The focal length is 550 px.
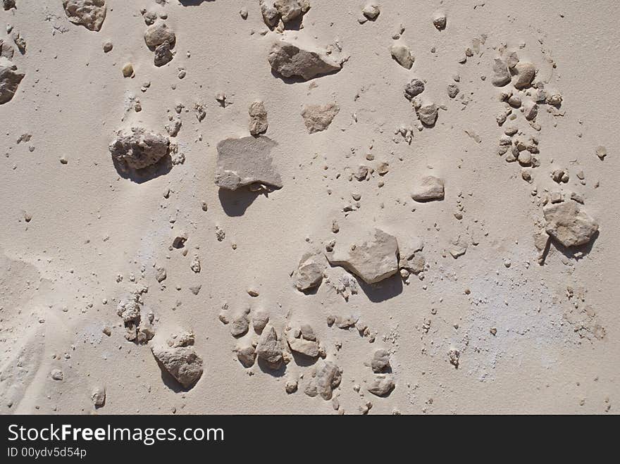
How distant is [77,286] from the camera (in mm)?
2562

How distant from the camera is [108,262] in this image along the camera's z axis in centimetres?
256

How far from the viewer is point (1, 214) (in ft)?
8.67

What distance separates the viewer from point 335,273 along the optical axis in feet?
8.16

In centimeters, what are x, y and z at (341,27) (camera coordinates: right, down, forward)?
(15, -98, 261)

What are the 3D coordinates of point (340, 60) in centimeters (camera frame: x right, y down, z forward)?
(15, -81, 259)

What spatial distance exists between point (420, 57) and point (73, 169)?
5.72ft

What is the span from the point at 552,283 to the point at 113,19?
244 centimetres

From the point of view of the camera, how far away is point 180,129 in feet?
8.46

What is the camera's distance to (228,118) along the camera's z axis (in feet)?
8.48

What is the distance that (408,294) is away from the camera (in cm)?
247

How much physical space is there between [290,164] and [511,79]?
1112 mm

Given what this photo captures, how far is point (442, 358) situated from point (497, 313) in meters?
0.32

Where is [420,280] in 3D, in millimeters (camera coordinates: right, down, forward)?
(504, 221, 2479)

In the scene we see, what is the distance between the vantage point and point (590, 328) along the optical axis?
8.11 feet

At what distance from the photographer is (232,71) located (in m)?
2.60

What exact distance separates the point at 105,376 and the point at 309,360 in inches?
36.8

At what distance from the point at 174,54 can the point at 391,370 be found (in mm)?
1800
